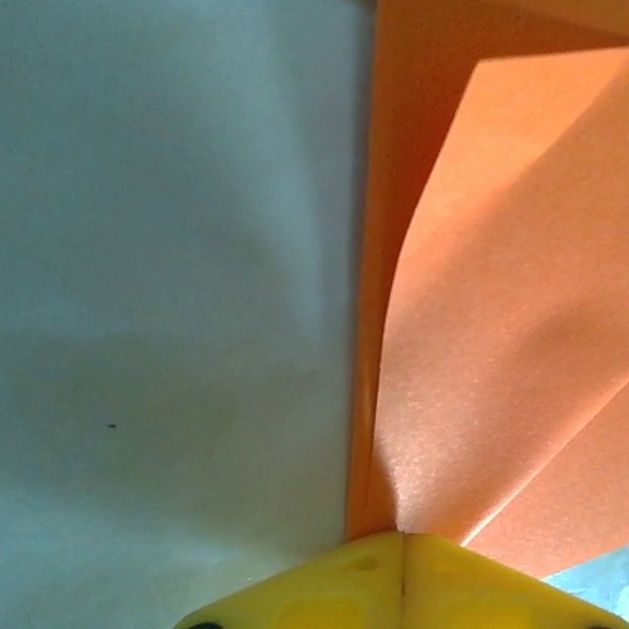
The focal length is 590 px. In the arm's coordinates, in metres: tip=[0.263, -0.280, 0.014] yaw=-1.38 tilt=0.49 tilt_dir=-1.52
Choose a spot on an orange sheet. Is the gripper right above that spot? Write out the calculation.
Orange sheet: at (611, 216)
Spot straight below the gripper: (400, 557)
Gap right in the picture ≈ 0.031 m
Gap up in the picture ≈ 0.053 m
Picture right, in the arm's axes = (cos(yaw), sin(yaw)) = (cos(-1.38), sin(-1.38)) = (0.190, -0.982)
Picture up, in the arm's axes = (-sin(yaw), cos(yaw)) = (0.982, 0.190)
Move = gap right × picture right + gap up × picture up = 0.031 × (0.190, -0.982) + 0.053 × (0.982, 0.190) = (0.058, -0.020) m
Goal = tip + move = (0.263, -0.280) + (0.058, -0.020) = (0.321, -0.300) m
Distance to move = √(0.058² + (-0.020)²) = 0.061 m
Lined up (within 0.02 m)? 0.061 ≥ 0.02, so no
